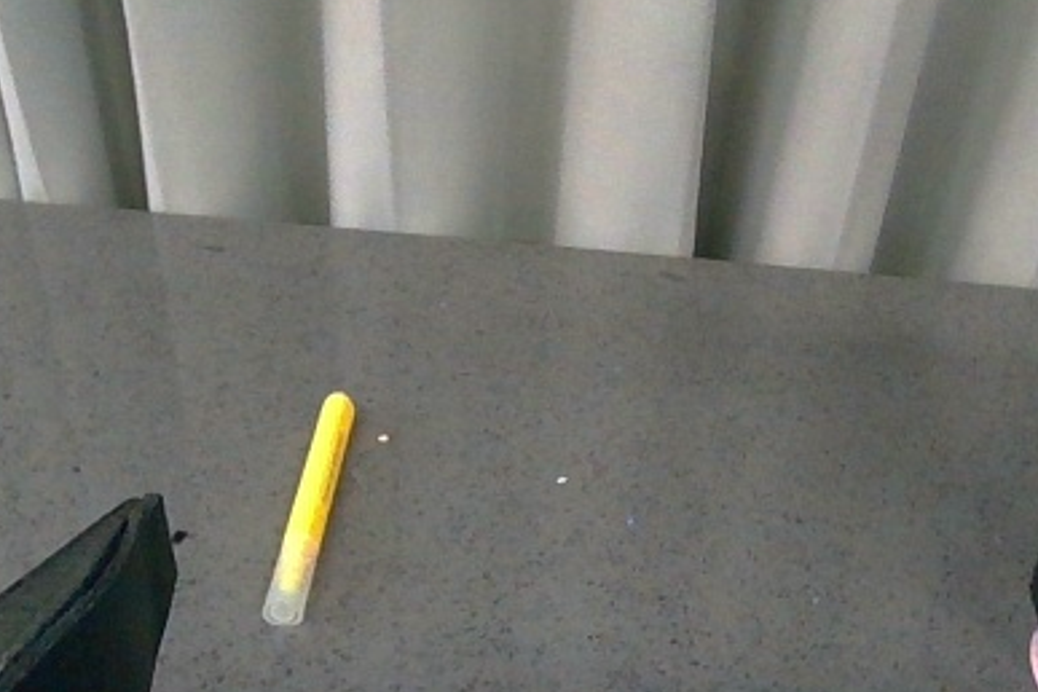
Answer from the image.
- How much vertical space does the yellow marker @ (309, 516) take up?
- 1.6 cm
